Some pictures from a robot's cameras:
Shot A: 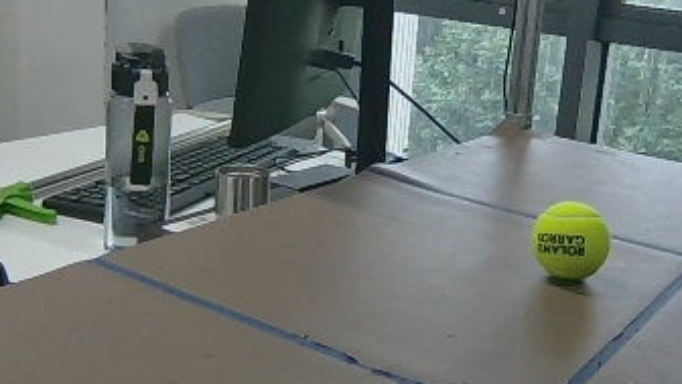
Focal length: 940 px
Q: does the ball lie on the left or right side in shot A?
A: right
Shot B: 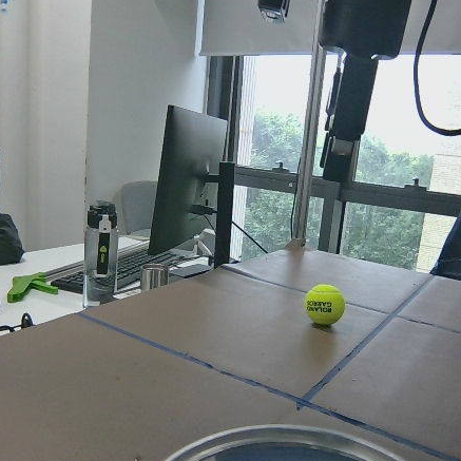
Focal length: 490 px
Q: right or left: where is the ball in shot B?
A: right
